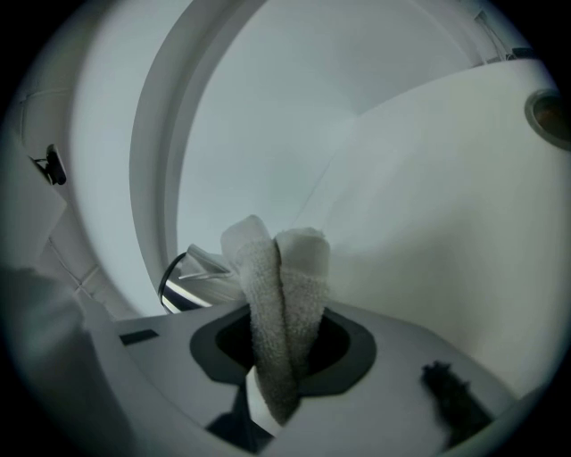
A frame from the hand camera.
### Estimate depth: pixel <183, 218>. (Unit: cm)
56.8 cm

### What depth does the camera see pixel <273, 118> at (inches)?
14.4 in

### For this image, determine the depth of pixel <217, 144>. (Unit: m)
0.405 m

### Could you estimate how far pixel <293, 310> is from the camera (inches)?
2.5 in

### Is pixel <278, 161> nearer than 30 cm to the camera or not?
nope

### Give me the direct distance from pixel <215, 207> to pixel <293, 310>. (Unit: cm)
57.2 cm

